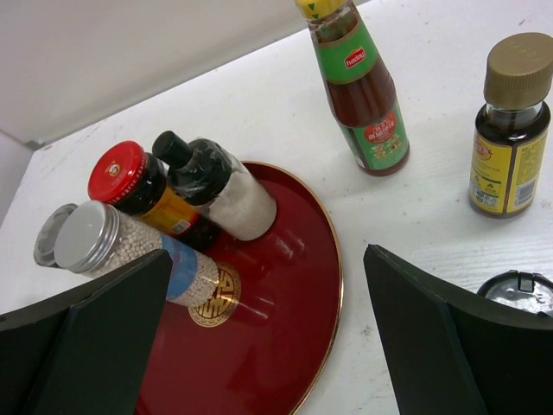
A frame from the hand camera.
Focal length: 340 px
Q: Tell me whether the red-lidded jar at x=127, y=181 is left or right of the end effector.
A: left
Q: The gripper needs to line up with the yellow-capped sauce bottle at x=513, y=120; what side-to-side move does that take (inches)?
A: right: 5.3 in
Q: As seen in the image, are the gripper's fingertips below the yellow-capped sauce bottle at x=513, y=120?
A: yes
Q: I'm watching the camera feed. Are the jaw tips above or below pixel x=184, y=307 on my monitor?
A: above
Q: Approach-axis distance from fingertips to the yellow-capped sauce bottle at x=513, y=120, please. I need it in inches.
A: roughly 2.9 in
